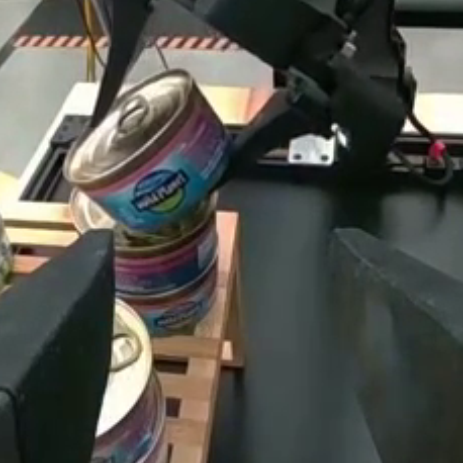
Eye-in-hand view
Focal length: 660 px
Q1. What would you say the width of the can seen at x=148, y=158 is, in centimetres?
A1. 7.7

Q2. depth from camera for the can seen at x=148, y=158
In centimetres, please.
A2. 32.9

